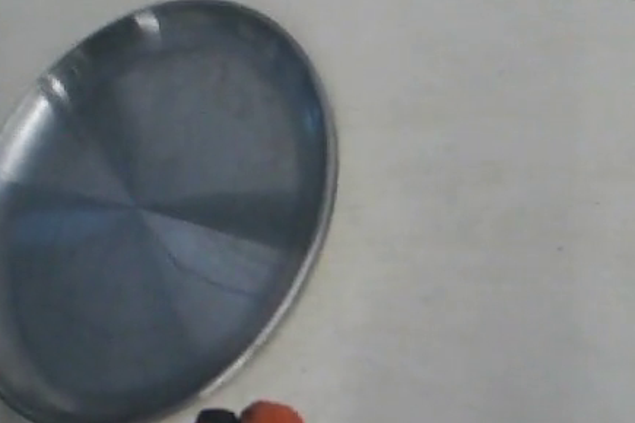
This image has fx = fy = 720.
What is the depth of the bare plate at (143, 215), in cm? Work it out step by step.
Actual size ≈ 26.5 cm
Opposite edges: (7, 403), (285, 32)
Size in pixels = √((285 - 7)² + (403 - 32)²) = 464 px
Distance = focal length · actual size / size in pixels = 720 · 26.5 / 464 = 41.1 cm
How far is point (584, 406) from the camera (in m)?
0.28
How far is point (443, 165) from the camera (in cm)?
34.3
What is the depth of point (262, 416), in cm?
11.1
